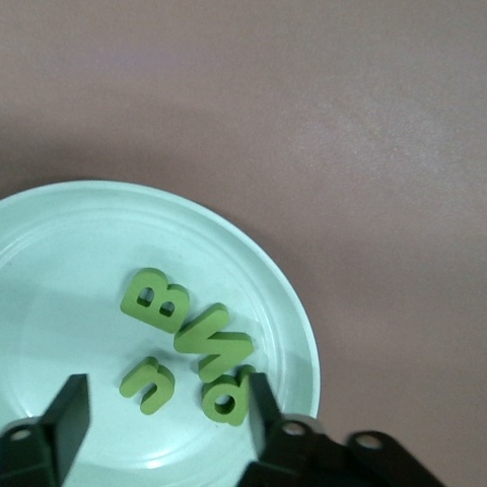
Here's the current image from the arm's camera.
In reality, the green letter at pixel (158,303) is 0.030 meters wide.
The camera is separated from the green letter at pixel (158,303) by 0.189 meters.
